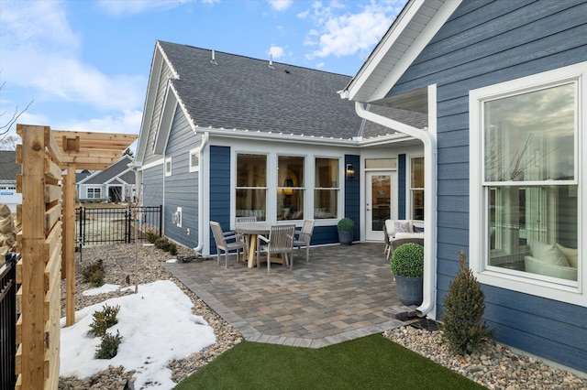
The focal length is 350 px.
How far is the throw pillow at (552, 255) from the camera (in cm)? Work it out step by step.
Edges: (530, 249), (566, 258)
Physical size ≈ 33.6 cm
Size in the image = √((566 - 530)² + (258 - 249)²) = 37 px
Distance = focal length · physical size / size in the image = 350 · 33.6 / 37 = 317.8 cm
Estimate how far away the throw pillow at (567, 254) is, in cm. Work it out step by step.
Edges: (558, 243), (575, 268)
Physical size ≈ 26.0 cm
Size in the image = √((575 - 558)² + (268 - 243)²) = 30 px
Distance = focal length · physical size / size in the image = 350 · 26.0 / 30 = 303.3 cm
